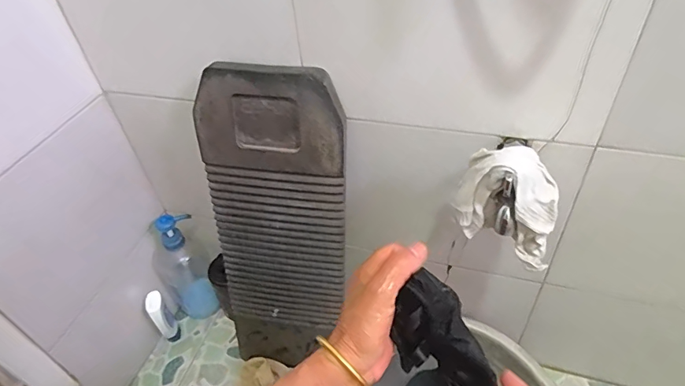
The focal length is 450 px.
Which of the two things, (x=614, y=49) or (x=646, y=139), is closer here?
(x=614, y=49)

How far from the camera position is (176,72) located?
82.7 cm

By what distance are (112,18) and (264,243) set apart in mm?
407

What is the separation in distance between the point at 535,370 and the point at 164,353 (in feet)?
2.165

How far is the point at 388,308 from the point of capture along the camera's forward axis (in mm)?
350

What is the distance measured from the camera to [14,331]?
24.47 inches

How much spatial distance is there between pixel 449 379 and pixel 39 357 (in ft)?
1.927

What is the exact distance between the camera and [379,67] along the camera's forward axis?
0.512m

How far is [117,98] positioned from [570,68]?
0.583 metres

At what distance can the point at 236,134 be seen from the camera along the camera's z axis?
1.862ft

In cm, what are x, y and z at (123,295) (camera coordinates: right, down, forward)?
(-37.4, 17.4, 77.3)

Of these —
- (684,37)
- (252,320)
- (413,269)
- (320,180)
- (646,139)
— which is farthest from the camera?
(252,320)

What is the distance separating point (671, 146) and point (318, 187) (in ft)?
1.285

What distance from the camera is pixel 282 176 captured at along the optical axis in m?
0.592

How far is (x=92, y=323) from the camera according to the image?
0.728 m

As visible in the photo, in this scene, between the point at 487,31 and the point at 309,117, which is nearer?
the point at 487,31

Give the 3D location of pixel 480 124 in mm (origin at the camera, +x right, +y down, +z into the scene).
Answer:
(157, -77, 515)

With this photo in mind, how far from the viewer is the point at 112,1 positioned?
65.2cm

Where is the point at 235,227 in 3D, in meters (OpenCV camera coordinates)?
(-0.157, 0.050, 0.664)

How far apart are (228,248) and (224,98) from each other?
24.7 cm

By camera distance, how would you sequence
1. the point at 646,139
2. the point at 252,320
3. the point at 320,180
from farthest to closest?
the point at 252,320
the point at 320,180
the point at 646,139

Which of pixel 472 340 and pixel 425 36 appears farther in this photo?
pixel 425 36

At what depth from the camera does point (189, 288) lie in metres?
0.901
